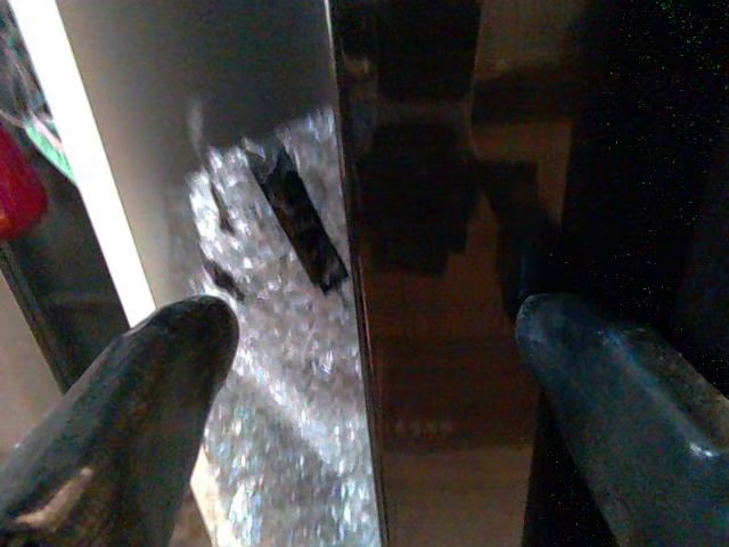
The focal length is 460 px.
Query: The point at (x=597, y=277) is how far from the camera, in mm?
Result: roughly 94 millimetres
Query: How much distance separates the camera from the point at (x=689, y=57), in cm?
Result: roughly 7.6 centimetres
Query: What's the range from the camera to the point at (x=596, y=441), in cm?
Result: roughly 7.3 centimetres
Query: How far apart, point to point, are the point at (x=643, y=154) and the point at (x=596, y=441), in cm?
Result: roughly 5.0 centimetres
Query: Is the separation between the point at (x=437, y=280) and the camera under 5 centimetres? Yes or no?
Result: no
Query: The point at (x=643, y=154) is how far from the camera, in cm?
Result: roughly 8.2 centimetres
